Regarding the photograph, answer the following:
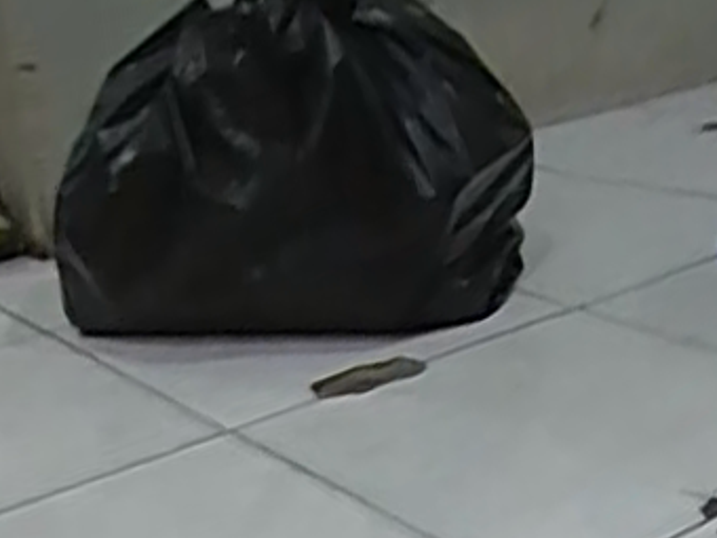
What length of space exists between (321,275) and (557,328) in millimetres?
252

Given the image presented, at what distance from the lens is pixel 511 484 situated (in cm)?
94.7

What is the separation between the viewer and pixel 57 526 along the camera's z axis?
994mm

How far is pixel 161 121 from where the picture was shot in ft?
4.54

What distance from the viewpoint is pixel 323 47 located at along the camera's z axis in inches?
56.55

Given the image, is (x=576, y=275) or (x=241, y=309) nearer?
(x=241, y=309)

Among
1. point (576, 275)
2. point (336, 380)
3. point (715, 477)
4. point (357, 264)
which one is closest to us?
point (715, 477)

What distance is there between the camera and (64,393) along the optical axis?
125.0 cm

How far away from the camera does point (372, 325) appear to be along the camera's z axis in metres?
1.40

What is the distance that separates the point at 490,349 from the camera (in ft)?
4.08

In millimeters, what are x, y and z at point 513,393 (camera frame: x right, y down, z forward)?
(124, 100, 1081)

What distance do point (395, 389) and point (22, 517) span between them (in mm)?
343

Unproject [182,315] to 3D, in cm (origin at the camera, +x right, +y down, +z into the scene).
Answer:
(-17.4, 4.6, 135.0)

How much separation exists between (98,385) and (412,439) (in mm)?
340

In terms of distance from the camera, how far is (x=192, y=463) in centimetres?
107.8

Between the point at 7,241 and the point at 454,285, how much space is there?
0.62m

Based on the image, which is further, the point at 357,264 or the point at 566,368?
the point at 357,264

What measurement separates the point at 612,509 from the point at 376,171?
0.61 meters

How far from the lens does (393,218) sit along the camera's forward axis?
1334mm

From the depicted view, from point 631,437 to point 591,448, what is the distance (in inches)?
1.47

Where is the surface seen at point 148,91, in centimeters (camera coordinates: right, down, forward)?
(-21.8, -18.4, 142.1)

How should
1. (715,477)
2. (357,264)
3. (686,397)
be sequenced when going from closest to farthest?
(715,477) < (686,397) < (357,264)

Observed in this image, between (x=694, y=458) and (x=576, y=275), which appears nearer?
(x=694, y=458)
